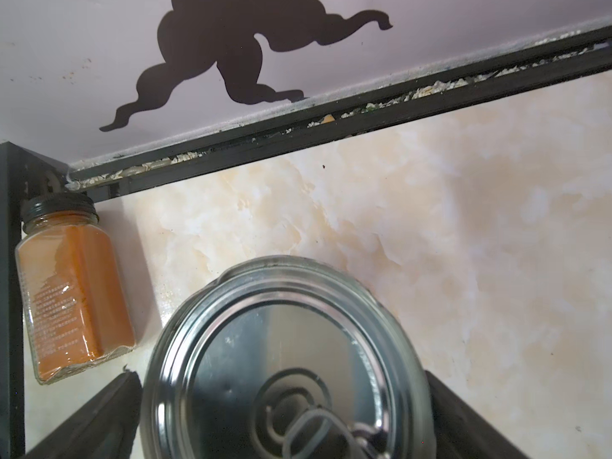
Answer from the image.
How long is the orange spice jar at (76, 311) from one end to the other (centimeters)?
I'd guess 10.5cm.
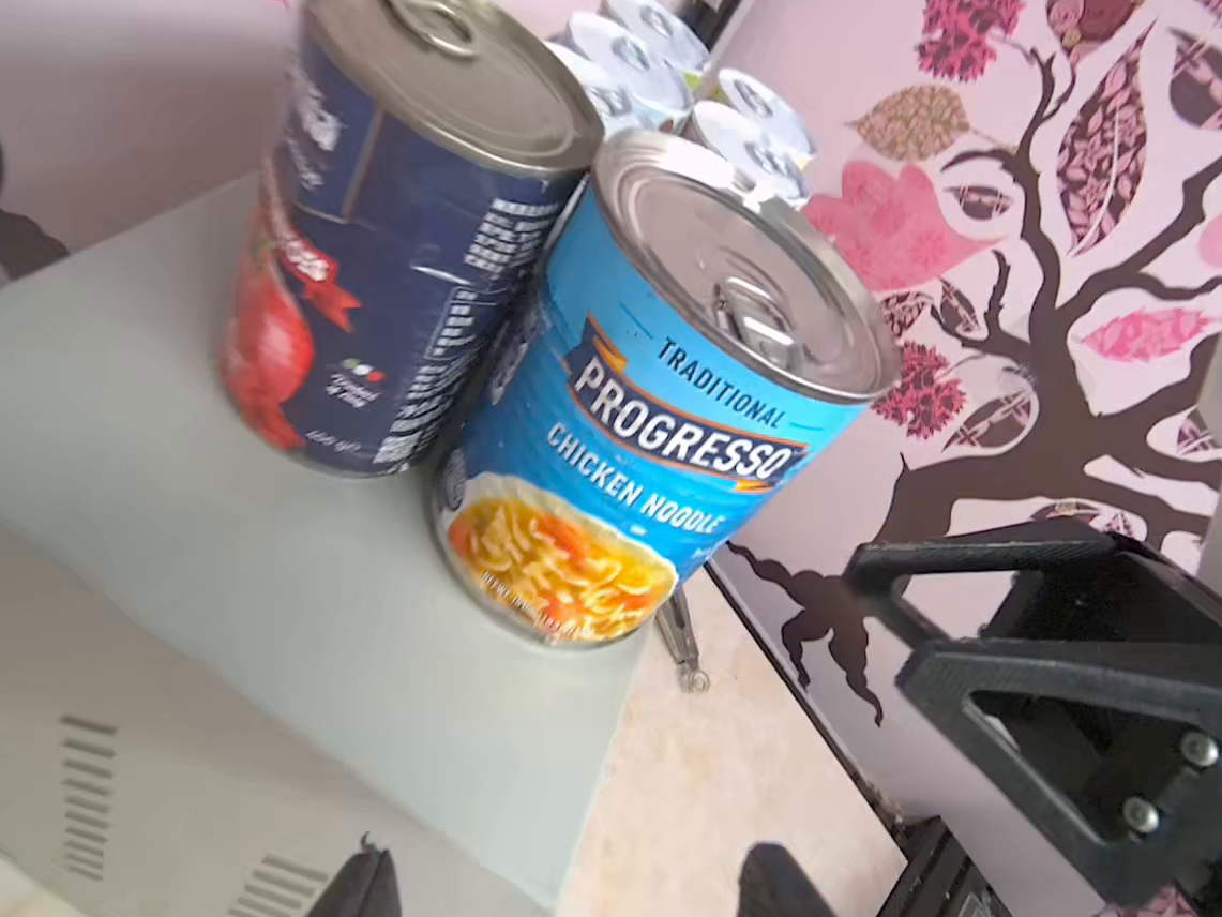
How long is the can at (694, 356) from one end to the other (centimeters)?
I'd guess 13.0cm.
